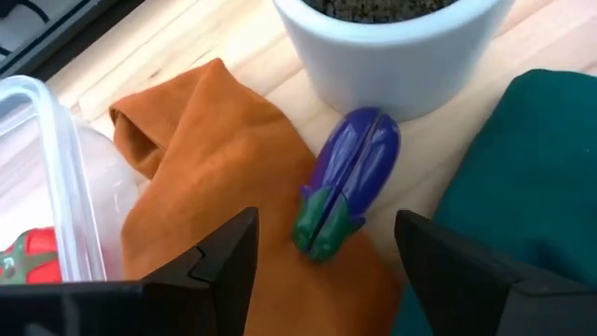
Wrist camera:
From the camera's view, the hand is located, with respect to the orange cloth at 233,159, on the right.
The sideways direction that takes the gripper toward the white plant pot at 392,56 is right.
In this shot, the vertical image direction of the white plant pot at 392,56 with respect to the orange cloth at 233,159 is up.
